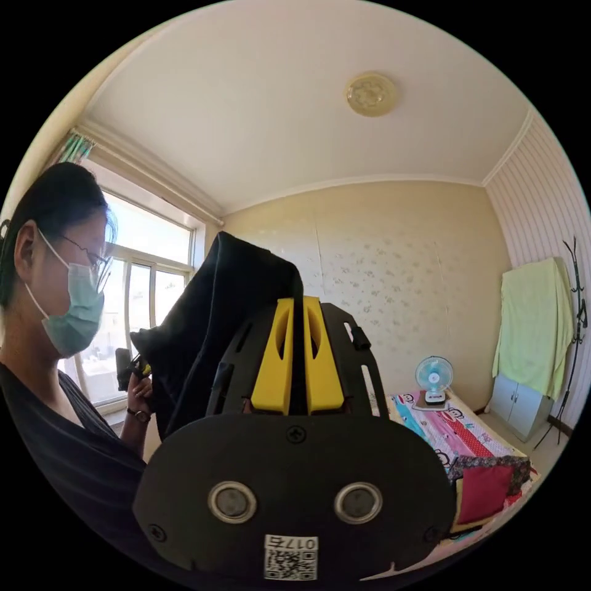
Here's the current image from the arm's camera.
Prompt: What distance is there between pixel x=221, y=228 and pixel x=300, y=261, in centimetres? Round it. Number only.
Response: 124

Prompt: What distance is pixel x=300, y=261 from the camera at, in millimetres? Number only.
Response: 1830

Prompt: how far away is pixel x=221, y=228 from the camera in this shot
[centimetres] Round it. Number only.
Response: 208

